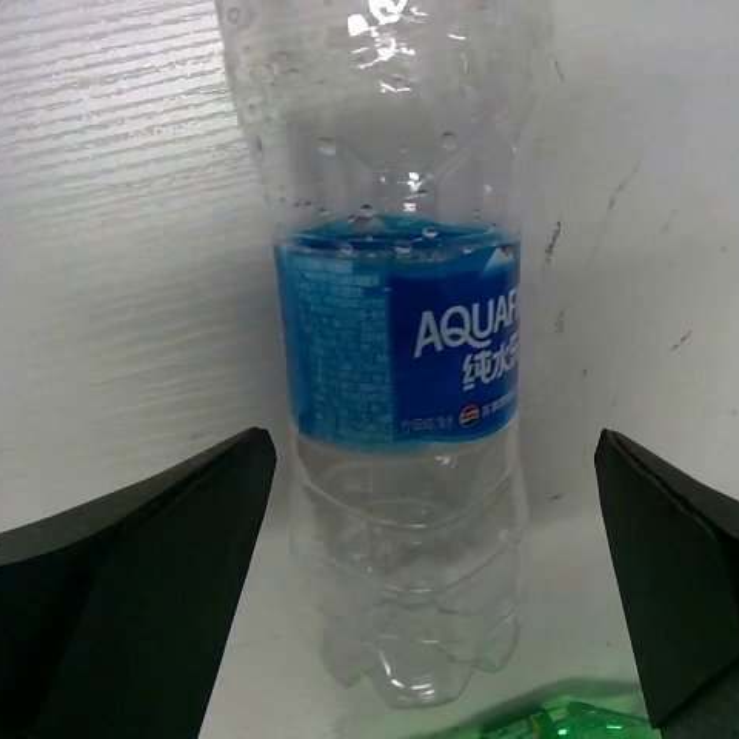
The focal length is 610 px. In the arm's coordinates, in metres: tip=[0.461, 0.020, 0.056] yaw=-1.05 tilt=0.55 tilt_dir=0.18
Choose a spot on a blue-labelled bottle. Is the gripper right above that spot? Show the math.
Blue-labelled bottle: at (385, 108)
Going straight down, the gripper lands at: (433, 445)
Error right in the picture ≈ -0.005 m
Error up in the picture ≈ 0.079 m
Picture right, in the arm's axes = (cos(yaw), sin(yaw)) = (cos(-1.05), sin(-1.05)) = (0.498, -0.867)
Picture up, in the arm's axes = (-sin(yaw), cos(yaw)) = (0.867, 0.498)
Move = error right · picture right + error up · picture up = -0.005 · (0.498, -0.867) + 0.079 · (0.867, 0.498) = (0.066, 0.044) m
Goal = tip + move = (0.461, 0.020) + (0.066, 0.044) = (0.527, 0.064) m
Length of the move = √(0.066² + 0.044²) = 0.079 m
Lined up (within 0.02 m)? 0.079 ≥ 0.02, so no
